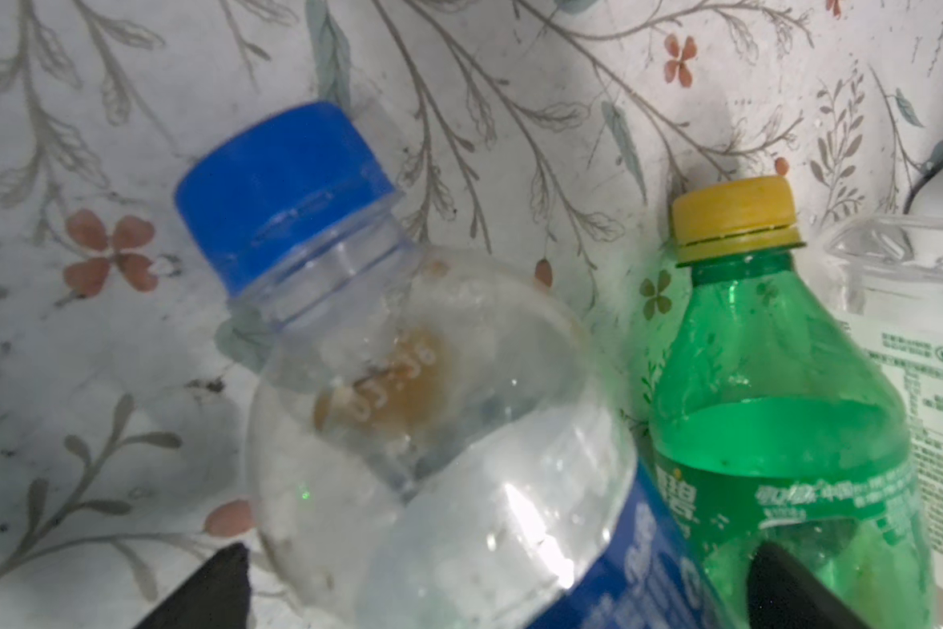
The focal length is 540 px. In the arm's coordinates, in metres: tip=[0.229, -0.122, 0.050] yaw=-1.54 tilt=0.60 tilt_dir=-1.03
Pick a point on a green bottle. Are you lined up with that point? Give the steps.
Green bottle: at (784, 438)
Going straight down, the gripper lands at: (491, 582)
Offset right in the picture ≈ 0.070 m
Offset up in the picture ≈ 0.011 m
Picture right, in the arm's axes = (cos(yaw), sin(yaw)) = (cos(-1.54), sin(-1.54)) = (0.031, -1.000)
Picture up, in the arm's axes = (-sin(yaw), cos(yaw)) = (1.000, 0.031)
Move = offset right × picture right + offset up × picture up = 0.070 × (0.031, -1.000) + 0.011 × (1.000, 0.031) = (0.013, -0.070) m
Target = tip + move = (0.229, -0.122) + (0.013, -0.070) = (0.242, -0.192) m
Length of the move = √(0.013² + (-0.070)²) = 0.071 m
Lined up (within 0.02 m)? 0.071 ≥ 0.02, so no
